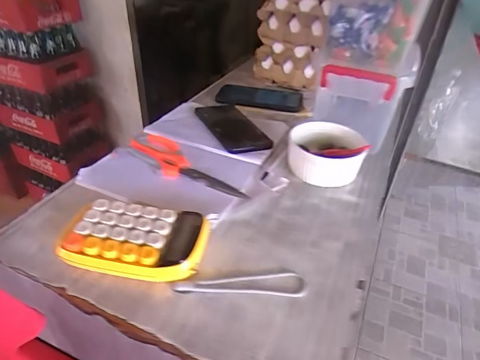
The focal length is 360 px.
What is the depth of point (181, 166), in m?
0.480
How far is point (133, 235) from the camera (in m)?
0.357
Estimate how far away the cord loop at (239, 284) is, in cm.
35.1
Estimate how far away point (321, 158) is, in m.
0.503
